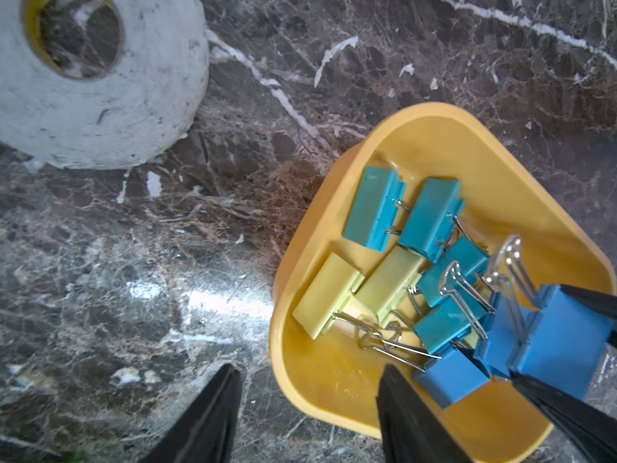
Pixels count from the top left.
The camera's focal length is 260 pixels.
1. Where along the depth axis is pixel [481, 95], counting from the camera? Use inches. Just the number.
8.2
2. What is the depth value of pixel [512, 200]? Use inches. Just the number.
6.6
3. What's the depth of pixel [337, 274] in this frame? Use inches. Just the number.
6.8
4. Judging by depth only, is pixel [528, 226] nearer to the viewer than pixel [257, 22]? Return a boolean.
False
